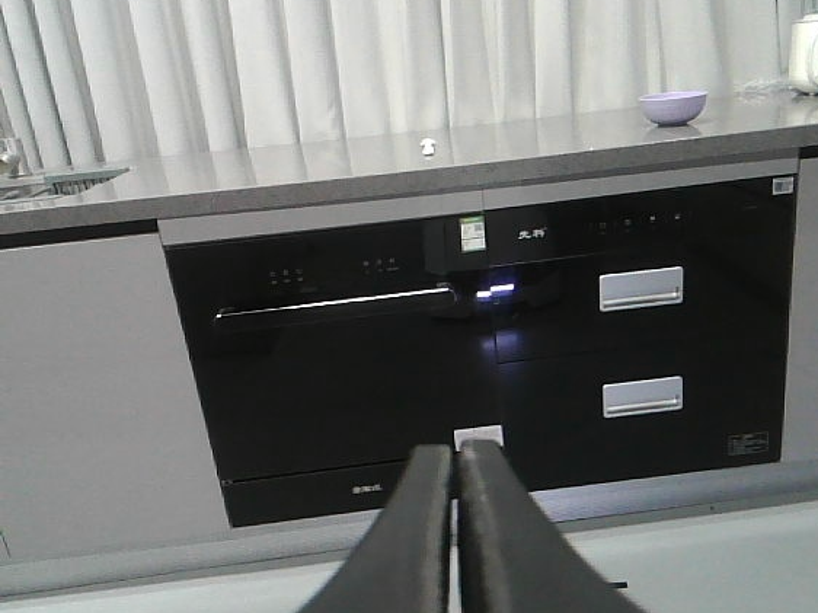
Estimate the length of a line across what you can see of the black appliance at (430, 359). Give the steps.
Actual size ≈ 115.9 cm
Edges: (198, 386), (786, 318)
Size in the image = √((786 - 198)² + (386 - 318)²) = 592 px
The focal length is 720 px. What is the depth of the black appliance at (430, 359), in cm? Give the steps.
Distance = focal length · actual size / size in the image = 720 · 115.9 / 592 = 141.0 cm
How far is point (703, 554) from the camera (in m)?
1.475
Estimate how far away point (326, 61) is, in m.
1.815
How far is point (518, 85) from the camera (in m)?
1.857
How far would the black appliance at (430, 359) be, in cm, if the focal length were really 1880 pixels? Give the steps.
Distance = focal length · actual size / size in the image = 1880 · 115.9 / 592 = 368.1 cm
